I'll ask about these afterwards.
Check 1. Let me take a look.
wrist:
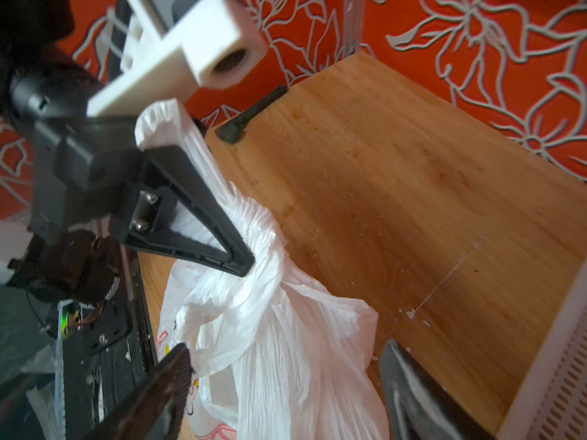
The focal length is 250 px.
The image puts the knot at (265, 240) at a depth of six inches.
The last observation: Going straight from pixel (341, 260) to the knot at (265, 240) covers eleven inches.
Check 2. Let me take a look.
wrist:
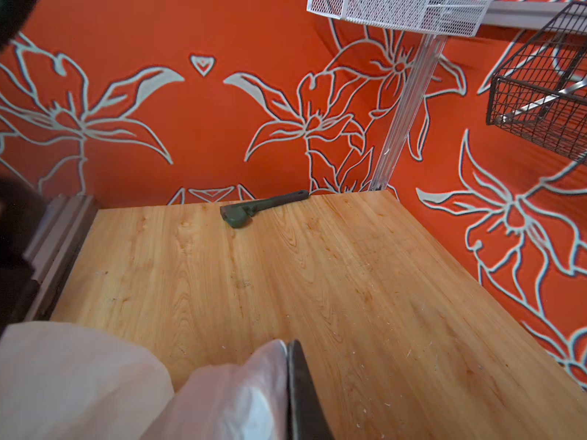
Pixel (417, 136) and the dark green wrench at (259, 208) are seventeen inches apart.
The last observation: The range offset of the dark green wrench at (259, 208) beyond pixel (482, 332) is six inches.
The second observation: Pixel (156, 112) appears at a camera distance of nineteen inches.
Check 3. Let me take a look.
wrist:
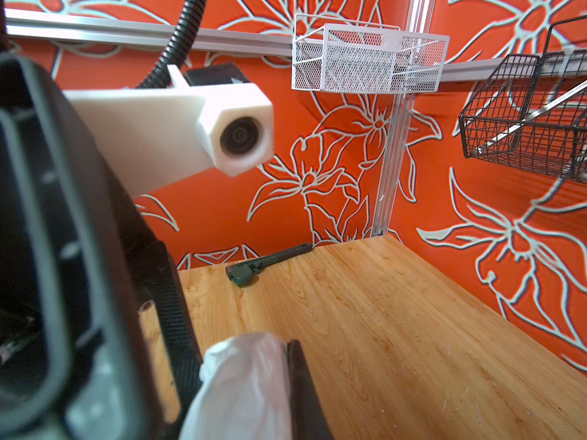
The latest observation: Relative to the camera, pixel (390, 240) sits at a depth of twenty-eight inches.
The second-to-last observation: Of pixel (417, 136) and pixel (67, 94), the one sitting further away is pixel (417, 136).
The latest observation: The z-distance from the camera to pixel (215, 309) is eighteen inches.
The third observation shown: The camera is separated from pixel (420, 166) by twenty-five inches.
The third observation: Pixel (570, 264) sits fifteen inches from the camera.
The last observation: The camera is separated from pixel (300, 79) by nineteen inches.
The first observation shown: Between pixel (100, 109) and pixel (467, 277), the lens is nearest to pixel (100, 109).
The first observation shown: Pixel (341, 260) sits sixteen inches from the camera.
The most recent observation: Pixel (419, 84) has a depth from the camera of nineteen inches.
